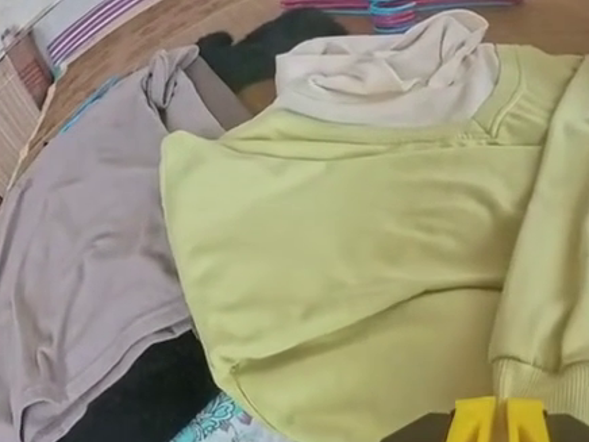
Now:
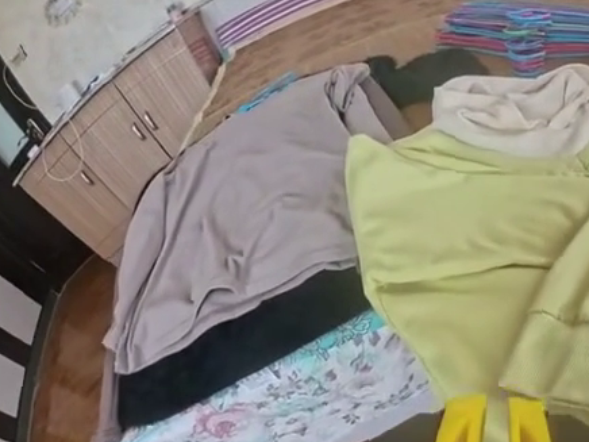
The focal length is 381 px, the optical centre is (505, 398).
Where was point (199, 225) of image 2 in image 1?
[9, 302]
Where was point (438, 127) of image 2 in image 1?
[284, 105]
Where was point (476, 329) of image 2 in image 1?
[391, 407]
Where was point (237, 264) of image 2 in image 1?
[47, 358]
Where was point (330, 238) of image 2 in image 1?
[154, 294]
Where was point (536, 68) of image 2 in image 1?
[405, 22]
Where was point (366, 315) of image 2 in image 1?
[225, 400]
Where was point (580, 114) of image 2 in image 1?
[465, 68]
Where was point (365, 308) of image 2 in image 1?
[221, 394]
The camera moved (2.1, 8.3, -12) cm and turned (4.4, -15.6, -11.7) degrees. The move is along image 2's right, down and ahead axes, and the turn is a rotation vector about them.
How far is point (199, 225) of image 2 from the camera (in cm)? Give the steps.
In image 1: (9, 302)
Lens distortion: too large to triangulate
Depth by eye ≈ 49.2 cm
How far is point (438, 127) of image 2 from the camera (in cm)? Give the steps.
In image 1: (284, 105)
Lens distortion: too large to triangulate
Depth by eye ≈ 50.3 cm
